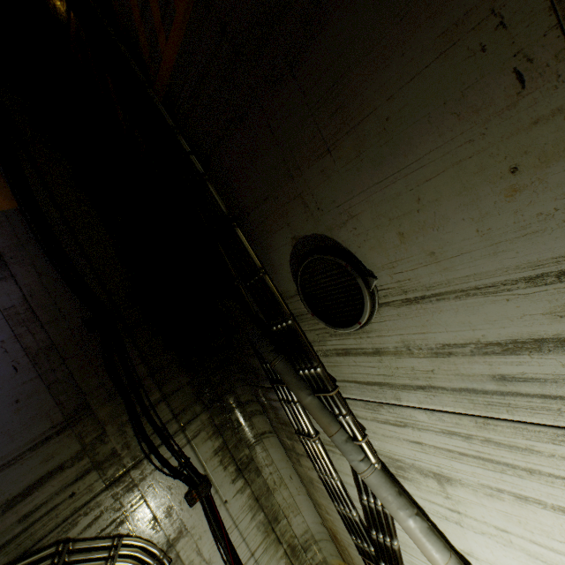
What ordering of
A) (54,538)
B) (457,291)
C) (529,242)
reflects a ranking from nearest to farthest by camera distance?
(529,242) < (457,291) < (54,538)

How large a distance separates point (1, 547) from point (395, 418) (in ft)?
14.9

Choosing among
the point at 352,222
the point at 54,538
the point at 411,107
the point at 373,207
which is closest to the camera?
the point at 411,107

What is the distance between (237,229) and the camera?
308cm

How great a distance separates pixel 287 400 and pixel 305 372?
0.89 metres

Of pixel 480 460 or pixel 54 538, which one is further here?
pixel 54 538

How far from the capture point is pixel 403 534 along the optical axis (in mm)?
3430

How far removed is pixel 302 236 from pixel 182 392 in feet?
11.4

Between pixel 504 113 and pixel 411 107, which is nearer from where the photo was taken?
pixel 504 113

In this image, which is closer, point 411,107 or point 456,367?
point 411,107

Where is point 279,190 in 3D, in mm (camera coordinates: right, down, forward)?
(-28, -835, 2557)

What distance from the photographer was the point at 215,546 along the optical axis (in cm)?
437

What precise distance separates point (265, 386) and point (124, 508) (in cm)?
243

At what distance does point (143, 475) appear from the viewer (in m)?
4.04

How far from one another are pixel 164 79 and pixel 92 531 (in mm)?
5507

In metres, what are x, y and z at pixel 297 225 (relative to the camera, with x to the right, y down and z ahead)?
(0.14, -0.52, 2.57)

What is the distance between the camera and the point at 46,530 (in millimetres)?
3371

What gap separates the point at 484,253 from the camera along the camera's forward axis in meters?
1.65

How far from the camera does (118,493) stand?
3832mm

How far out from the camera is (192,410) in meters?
4.61

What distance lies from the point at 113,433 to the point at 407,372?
398 centimetres

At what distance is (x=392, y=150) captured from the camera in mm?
1768

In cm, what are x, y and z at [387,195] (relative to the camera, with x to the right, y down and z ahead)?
(71, -59, 190)
